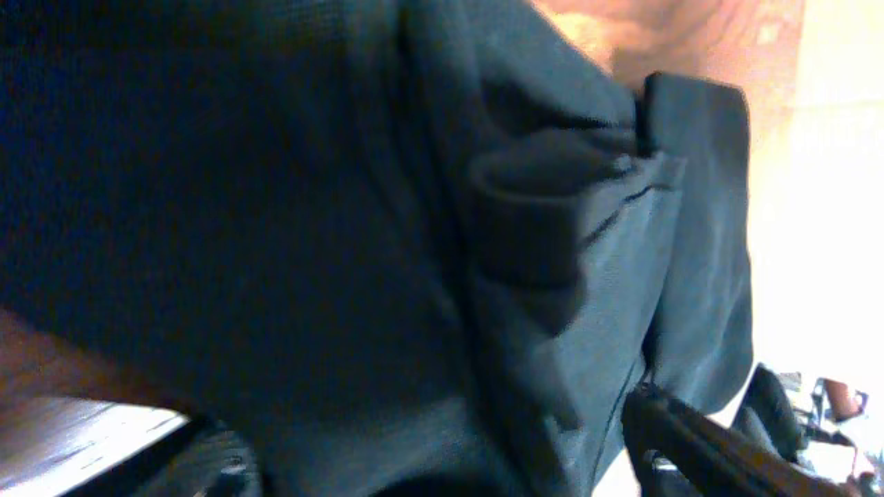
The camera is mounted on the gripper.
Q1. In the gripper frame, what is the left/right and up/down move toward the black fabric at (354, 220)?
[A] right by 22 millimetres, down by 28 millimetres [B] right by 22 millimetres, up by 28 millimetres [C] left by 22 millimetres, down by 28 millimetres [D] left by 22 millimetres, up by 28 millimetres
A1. D

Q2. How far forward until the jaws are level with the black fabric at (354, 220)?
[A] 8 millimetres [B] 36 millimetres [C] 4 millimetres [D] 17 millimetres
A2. B

